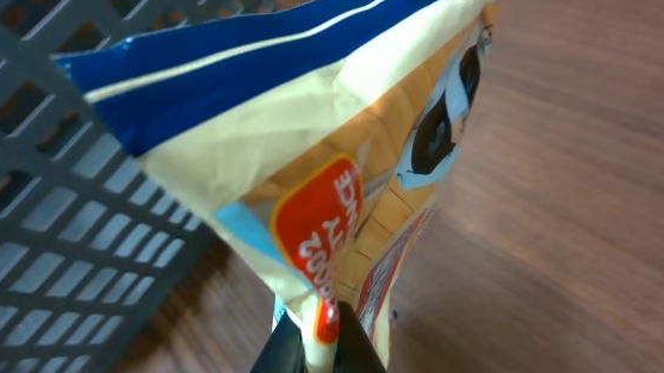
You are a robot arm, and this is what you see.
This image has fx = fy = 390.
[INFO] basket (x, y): (36, 222)
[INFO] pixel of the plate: not in this picture
